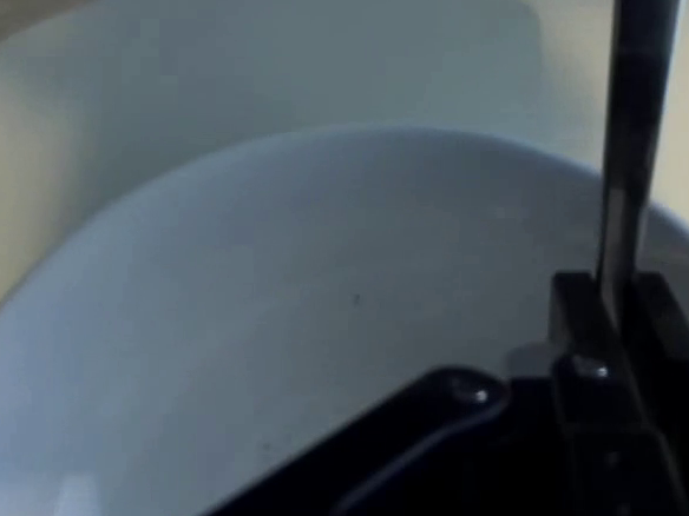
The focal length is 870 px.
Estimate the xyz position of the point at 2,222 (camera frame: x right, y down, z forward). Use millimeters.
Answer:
(-85, -9, 231)

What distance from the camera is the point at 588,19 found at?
22.2 centimetres

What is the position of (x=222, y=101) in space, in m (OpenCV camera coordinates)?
(-0.031, -0.041, 0.229)

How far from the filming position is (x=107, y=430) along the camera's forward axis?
0.642 ft

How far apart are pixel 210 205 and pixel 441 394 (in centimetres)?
6.9

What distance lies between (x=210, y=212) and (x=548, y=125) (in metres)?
0.096

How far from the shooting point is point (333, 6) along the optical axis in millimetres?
229

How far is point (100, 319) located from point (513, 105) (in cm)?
11.3

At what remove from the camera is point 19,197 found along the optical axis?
231 mm

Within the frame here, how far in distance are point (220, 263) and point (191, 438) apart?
47 mm

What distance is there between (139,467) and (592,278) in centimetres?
11.0

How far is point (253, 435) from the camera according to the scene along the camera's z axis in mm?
205

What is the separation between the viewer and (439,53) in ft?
0.737

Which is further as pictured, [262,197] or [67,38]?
[67,38]

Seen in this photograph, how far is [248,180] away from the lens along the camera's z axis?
0.165 m

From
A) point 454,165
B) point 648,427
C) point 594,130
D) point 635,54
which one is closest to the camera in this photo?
point 648,427

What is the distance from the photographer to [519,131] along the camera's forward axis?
0.220m

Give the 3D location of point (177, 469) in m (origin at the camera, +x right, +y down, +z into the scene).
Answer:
(-0.037, 0.048, 0.204)

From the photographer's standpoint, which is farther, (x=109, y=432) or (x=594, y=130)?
(x=594, y=130)

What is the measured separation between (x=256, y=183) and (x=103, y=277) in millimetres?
36

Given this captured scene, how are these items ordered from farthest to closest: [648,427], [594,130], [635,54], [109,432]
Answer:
[594,130]
[109,432]
[635,54]
[648,427]

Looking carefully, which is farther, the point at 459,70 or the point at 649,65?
the point at 459,70

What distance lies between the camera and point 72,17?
23.5cm
